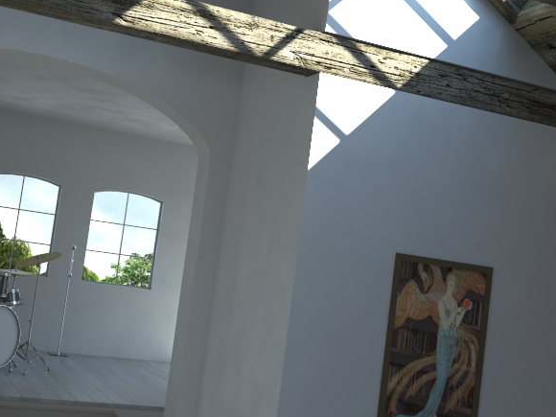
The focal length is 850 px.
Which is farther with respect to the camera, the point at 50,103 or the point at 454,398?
the point at 50,103

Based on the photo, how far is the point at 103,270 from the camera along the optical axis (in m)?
11.1

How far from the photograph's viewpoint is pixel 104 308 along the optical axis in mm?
11001

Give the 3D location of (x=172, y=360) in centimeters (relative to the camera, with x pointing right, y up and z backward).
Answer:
(-78, -112, -626)

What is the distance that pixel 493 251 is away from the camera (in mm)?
5620

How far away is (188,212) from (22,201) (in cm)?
221

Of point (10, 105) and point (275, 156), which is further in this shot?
point (10, 105)

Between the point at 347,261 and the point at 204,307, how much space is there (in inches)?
55.2

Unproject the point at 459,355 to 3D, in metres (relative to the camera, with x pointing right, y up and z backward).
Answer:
(1.15, -0.93, -5.49)

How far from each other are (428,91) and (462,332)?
155 centimetres

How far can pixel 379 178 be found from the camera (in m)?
5.27

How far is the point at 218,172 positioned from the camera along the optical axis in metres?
6.19

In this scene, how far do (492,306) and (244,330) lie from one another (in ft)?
5.28

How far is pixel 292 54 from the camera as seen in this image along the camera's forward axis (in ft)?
16.6

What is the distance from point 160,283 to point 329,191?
6.57 metres

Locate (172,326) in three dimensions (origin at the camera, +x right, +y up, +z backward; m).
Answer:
(-1.42, -1.58, -11.38)

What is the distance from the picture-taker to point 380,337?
525 cm

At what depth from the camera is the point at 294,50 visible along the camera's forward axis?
506cm

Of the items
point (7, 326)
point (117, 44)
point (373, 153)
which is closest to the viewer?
point (373, 153)

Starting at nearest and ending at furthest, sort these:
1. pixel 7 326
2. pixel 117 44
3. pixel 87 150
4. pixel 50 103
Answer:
pixel 117 44 < pixel 7 326 < pixel 50 103 < pixel 87 150

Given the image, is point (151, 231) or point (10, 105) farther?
point (151, 231)

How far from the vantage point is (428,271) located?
541 centimetres

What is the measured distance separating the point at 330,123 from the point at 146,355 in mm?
6879
